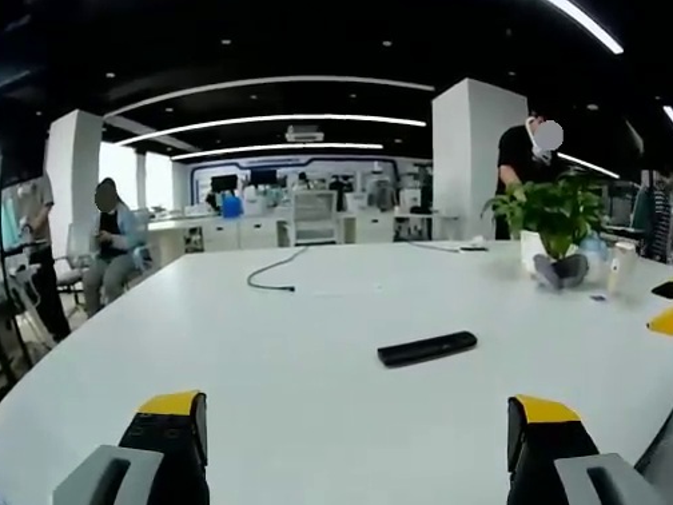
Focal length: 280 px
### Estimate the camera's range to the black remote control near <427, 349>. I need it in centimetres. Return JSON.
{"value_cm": 36.4}

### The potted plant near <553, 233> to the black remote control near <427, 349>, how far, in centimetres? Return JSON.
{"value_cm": 54.9}

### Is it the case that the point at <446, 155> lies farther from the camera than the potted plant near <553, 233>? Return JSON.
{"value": true}

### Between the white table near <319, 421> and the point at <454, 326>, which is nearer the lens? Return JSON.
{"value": "white table near <319, 421>"}

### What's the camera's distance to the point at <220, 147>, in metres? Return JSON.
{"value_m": 5.302}

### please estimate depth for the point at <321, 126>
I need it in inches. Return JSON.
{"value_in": 209.0}

